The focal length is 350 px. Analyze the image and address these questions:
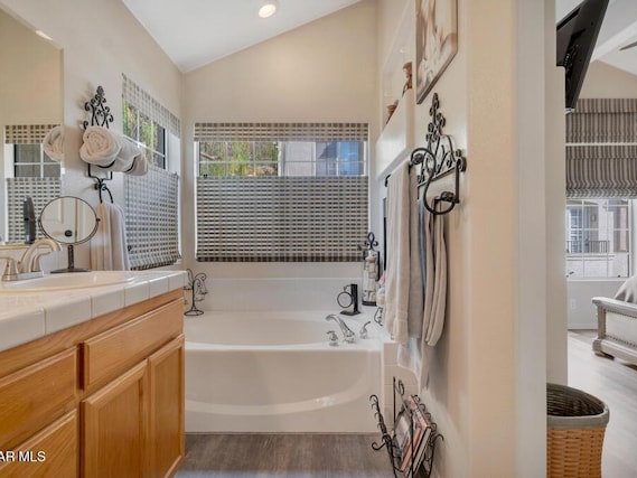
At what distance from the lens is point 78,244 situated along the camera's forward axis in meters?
1.78

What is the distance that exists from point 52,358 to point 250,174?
8.39 feet

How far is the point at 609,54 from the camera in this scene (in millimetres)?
3926

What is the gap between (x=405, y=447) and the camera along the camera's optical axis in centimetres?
151

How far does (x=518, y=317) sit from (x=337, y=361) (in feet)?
3.92

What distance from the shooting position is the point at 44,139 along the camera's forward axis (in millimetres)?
1586

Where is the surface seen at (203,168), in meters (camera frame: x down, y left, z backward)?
(-0.65, 1.07, -3.24)

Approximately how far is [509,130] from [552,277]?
66 cm

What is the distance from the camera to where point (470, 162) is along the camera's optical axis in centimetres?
114

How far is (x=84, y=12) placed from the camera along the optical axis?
6.18 ft

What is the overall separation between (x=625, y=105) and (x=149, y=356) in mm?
5531

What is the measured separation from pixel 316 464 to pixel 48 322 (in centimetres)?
147

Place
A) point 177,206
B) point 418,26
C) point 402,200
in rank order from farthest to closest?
point 177,206
point 418,26
point 402,200

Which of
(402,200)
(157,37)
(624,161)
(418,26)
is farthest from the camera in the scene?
(624,161)

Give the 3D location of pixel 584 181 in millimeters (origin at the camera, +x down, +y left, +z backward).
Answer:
(-681, -3173, -4131)

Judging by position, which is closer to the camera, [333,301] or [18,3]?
[18,3]

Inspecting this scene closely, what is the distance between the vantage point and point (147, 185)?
102 inches

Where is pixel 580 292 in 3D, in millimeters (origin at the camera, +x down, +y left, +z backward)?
(660, -3228, -4275)

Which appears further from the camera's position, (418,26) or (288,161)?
(288,161)

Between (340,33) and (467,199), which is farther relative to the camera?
(340,33)

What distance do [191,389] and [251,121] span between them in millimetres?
2257

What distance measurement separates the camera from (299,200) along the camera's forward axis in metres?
3.17

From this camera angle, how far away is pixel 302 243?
316 centimetres
